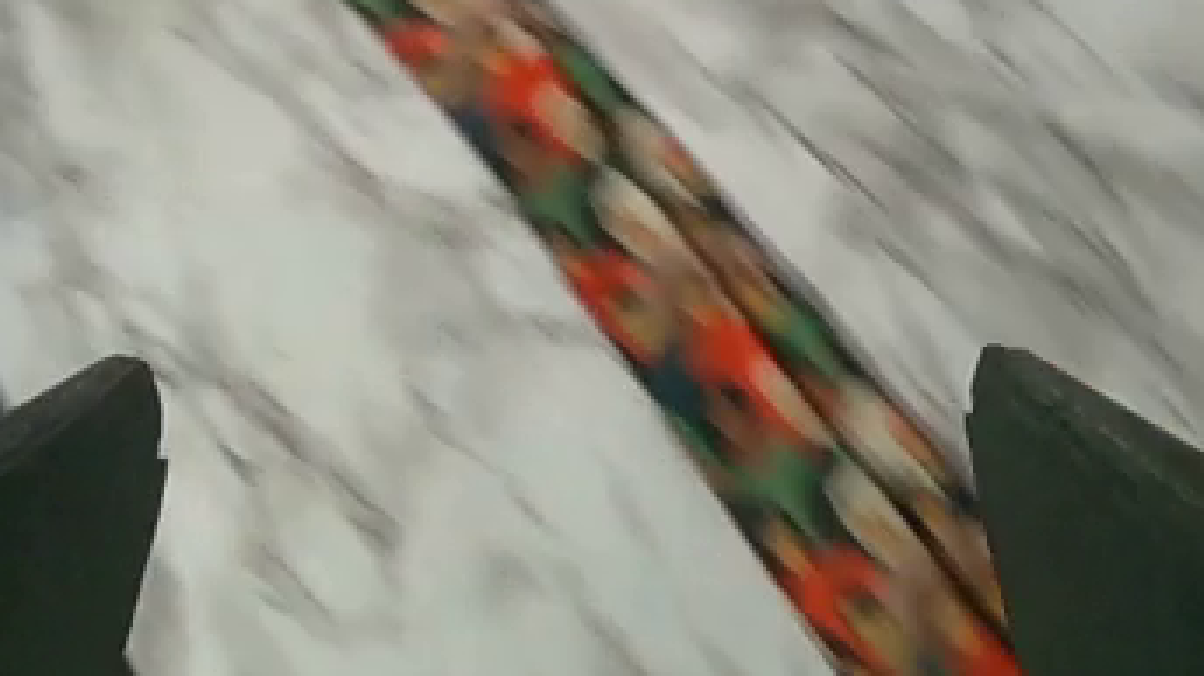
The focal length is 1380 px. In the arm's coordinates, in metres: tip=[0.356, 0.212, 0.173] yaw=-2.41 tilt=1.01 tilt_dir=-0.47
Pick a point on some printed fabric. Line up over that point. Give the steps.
Printed fabric: pixel (824, 471)
Where the gripper would land: (978, 317)
Error right in the image ~ -0.034 m
Error up in the image ~ -0.034 m
Image right, in the arm's axes = (cos(yaw), sin(yaw)) = (cos(-2.41), sin(-2.41)) = (-0.744, -0.668)
Image up, in the arm's axes = (-sin(yaw), cos(yaw)) = (0.668, -0.744)
Move = error right * image right + error up * image up = -0.034 * (-0.744, -0.668) + (-0.034) * (0.668, -0.744) = (0.003, 0.048) m
New position = tip + move = (0.356, 0.212) + (0.003, 0.048) = (0.359, 0.260) m
Distance to move = sqrt(0.003**2 + 0.048**2) = 0.048 m
Already lined up (within 0.02 m)? 0.048 >= 0.02, so no
